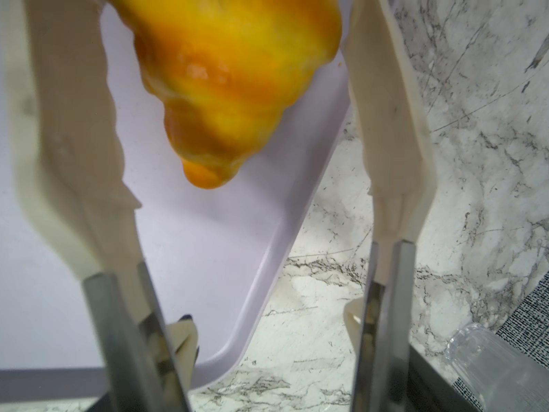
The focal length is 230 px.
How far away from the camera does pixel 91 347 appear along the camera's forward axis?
0.461 ft

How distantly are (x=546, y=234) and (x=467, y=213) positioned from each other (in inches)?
6.49

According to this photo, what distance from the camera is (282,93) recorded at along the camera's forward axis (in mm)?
79

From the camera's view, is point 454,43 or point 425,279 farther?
point 425,279

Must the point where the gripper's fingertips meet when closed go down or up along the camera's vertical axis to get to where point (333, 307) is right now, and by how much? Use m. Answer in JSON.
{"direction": "down", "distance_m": 0.033}

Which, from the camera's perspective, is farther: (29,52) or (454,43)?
(454,43)

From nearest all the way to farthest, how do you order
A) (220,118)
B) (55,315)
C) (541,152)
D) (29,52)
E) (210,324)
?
(29,52) → (220,118) → (55,315) → (210,324) → (541,152)

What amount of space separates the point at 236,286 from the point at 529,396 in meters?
0.313

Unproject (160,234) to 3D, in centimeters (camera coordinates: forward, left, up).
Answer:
(12.7, 6.1, -1.4)

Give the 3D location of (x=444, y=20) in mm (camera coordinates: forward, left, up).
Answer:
(132, -103, 106)

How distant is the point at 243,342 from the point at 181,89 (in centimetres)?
15.6

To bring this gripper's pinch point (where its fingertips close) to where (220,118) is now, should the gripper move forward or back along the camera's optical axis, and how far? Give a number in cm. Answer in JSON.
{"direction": "back", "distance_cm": 1.8}

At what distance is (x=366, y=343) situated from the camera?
6.3cm

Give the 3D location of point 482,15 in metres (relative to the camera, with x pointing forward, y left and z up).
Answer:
(0.138, -0.134, 0.115)

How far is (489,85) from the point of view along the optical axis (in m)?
0.160

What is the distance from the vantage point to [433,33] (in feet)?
0.437

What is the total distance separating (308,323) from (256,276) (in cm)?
7.4

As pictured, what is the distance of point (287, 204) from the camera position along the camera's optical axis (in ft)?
0.465

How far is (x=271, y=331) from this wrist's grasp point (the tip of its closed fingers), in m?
0.100

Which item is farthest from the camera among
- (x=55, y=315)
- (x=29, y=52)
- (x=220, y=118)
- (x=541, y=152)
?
(x=541, y=152)

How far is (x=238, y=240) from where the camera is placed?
0.142 metres

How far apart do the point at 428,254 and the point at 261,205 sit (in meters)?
0.173

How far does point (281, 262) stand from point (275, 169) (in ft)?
0.178

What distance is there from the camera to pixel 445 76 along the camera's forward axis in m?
0.146

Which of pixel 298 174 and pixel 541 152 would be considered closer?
pixel 298 174

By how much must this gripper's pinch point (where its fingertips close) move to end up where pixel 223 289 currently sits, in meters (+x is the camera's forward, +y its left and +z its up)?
(0.056, 0.036, -0.003)

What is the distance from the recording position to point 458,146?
0.566ft
